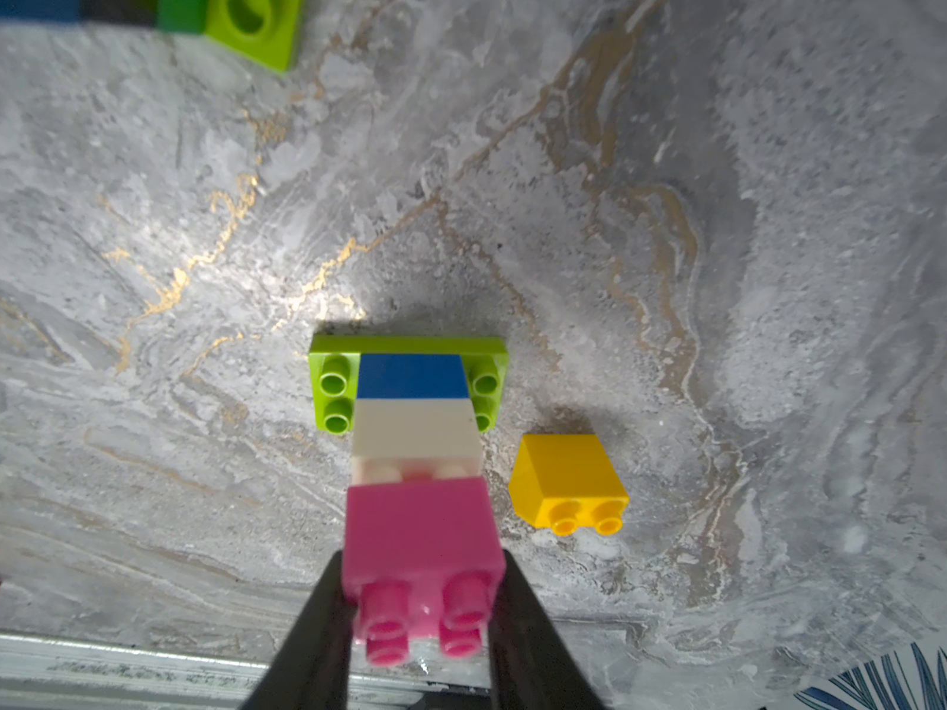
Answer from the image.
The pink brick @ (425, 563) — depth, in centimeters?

The pink brick @ (425, 563) sits about 7.7 cm away.

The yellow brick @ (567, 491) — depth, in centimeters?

The yellow brick @ (567, 491) sits about 14.1 cm away.

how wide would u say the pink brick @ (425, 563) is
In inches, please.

The pink brick @ (425, 563): about 1.2 in.

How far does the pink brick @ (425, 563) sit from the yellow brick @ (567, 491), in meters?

Best guess: 0.082 m.

